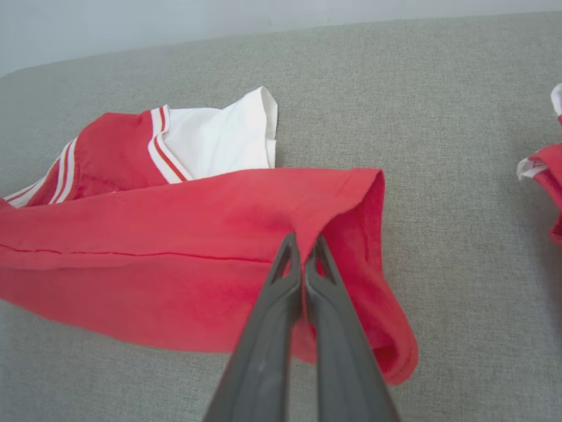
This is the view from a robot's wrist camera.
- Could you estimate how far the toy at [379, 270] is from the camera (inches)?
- I'd need a view that shows the toy, and this one doesn't.
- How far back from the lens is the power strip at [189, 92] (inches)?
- I don't see the power strip anywhere in the frame.
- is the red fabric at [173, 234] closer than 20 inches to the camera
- yes
